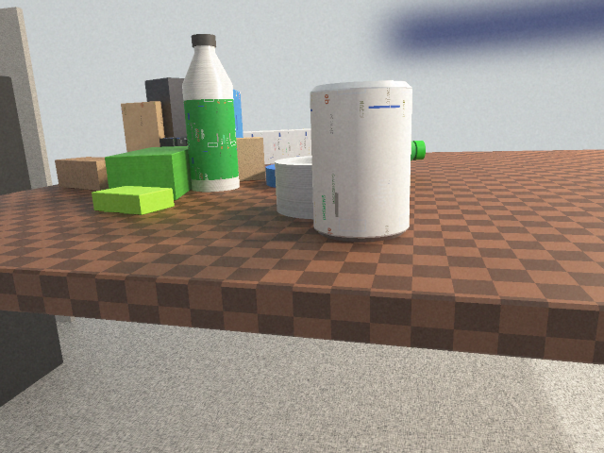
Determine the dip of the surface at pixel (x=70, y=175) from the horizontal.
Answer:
90°
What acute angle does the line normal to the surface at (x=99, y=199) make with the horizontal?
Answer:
0°
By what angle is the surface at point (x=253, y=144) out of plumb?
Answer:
0°
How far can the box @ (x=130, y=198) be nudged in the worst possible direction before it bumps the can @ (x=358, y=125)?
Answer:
186 mm
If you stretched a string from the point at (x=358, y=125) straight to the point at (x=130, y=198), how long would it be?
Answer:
256 mm
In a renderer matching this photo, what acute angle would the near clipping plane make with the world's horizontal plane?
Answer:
76°
